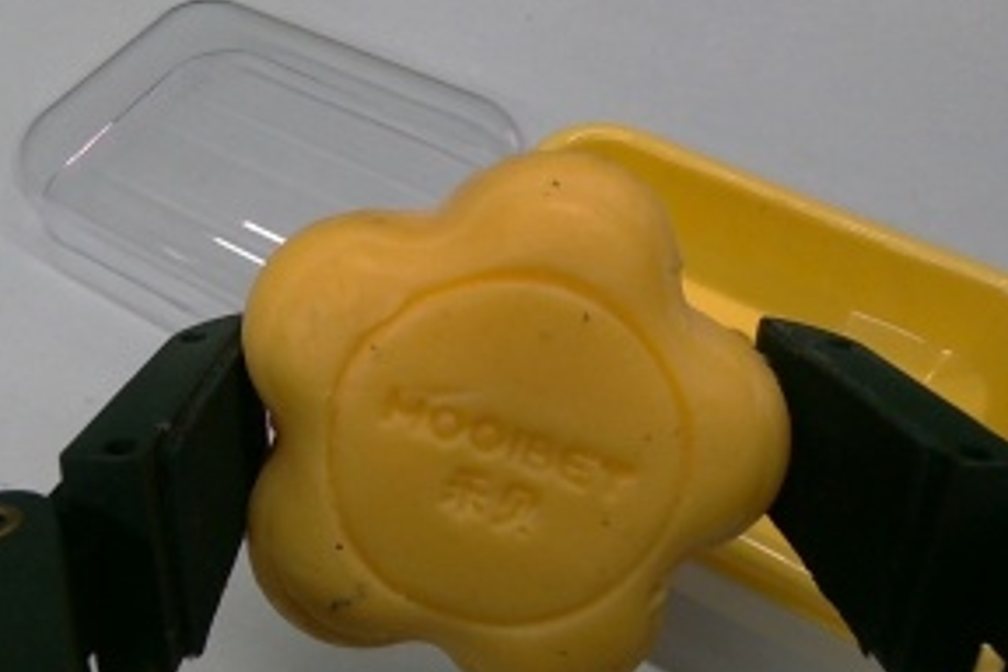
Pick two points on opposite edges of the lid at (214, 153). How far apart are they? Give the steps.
Actual size ~ 12.2 cm
Edge pixels: (47, 243), (387, 62)
Apparent size = sqrt((387 - 47)**2 + (243 - 62)**2) = 385 px
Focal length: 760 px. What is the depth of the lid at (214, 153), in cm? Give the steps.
Depth = focal length * actual size / apparent size = 760 * 12.2 / 385 = 24.1 cm
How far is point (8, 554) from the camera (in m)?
0.06
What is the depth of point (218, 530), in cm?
7.7
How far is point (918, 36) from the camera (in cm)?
26.9
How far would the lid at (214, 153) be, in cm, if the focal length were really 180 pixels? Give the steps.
Depth = focal length * actual size / apparent size = 180 * 12.2 / 385 = 5.7 cm
